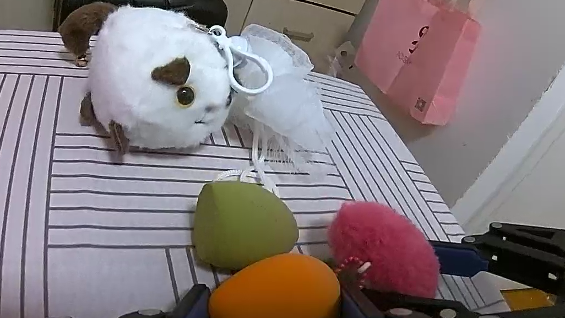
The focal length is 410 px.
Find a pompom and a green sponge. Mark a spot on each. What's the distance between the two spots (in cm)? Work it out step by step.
Pompom: at (371, 232), depth ≈ 18.5 cm
Green sponge: at (243, 224), depth ≈ 17.2 cm
Gap in the image plane ≈ 5.8 cm
Depth gap = 18.5 - 17.2 = 1.3 cm
Total distance = √(gap in the image plane² + depth gap²) = √(5.8² + 1.3²) = 5.9 cm
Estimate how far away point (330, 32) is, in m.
1.168
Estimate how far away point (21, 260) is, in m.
0.148
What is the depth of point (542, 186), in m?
0.862
